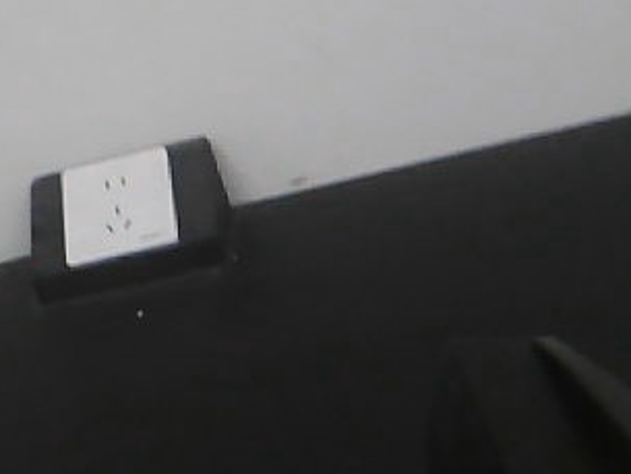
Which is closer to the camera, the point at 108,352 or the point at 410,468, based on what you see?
the point at 410,468

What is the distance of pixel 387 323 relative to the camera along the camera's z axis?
0.619m

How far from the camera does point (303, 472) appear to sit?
52.5 centimetres

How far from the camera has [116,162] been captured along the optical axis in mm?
767

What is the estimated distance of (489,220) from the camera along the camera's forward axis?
0.698 m

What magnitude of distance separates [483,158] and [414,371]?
251 mm

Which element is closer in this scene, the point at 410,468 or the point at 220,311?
the point at 410,468

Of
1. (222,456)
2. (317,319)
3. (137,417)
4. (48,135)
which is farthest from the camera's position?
(48,135)

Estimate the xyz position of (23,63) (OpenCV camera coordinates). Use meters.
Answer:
(-0.217, -0.129, 0.736)

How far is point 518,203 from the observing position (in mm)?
708

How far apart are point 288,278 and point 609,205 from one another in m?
0.209

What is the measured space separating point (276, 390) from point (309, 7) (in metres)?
0.291

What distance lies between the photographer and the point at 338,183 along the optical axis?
0.796 m

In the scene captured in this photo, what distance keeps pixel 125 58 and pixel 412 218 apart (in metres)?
0.239

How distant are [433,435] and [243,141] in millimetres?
670

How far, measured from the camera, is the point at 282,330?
25.08 inches

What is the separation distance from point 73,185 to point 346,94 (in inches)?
8.61

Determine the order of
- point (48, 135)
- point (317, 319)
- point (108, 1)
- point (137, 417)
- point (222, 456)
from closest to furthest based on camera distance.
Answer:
1. point (222, 456)
2. point (137, 417)
3. point (317, 319)
4. point (108, 1)
5. point (48, 135)

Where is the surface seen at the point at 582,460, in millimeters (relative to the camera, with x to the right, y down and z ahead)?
(23, 20, 97)

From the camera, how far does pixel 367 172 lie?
31.50 inches

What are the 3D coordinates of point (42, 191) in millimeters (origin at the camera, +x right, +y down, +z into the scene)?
(-210, -34, 767)

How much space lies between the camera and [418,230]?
0.705 meters

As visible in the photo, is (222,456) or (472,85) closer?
(222,456)
